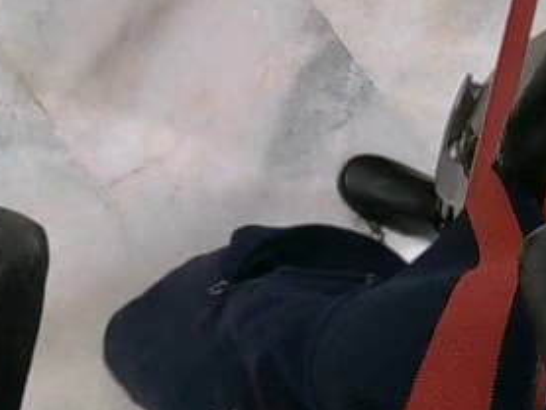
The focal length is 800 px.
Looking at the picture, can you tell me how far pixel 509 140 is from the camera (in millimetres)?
184

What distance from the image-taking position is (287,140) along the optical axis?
859mm

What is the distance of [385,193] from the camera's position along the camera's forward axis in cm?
83.1

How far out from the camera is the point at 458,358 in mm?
121

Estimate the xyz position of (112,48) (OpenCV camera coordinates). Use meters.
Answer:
(-0.173, -0.170, 0.844)

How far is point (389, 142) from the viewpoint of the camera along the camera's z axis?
2.874 ft

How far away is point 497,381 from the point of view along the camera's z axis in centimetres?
11.5

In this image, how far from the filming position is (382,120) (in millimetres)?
878

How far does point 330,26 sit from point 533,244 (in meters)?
0.809

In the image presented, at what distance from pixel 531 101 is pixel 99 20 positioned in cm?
73.3

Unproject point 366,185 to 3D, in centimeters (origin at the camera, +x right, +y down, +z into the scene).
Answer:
(9.7, -2.2, 83.9)

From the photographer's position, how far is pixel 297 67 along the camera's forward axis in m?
0.874

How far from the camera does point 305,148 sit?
860mm

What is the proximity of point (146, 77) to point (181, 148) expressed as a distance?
0.283 feet

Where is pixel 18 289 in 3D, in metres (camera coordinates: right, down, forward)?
(-0.029, 0.010, 0.090)

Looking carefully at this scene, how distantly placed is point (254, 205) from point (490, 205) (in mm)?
666

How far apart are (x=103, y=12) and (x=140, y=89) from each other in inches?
3.73
